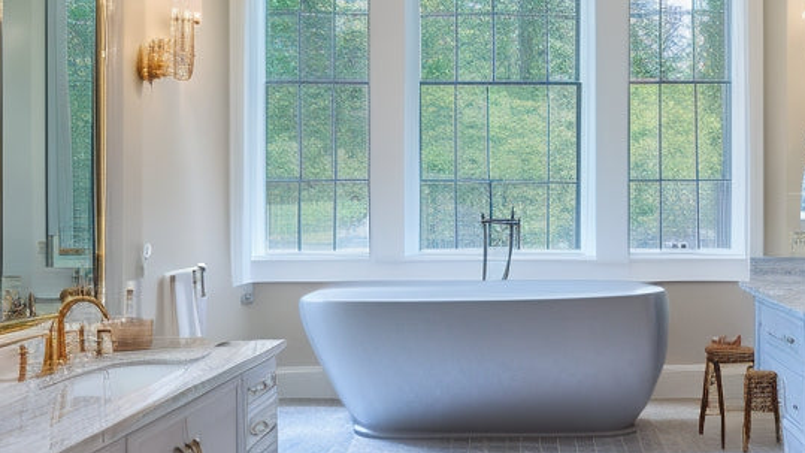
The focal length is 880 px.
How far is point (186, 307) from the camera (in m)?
3.910
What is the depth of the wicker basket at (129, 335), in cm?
267.0
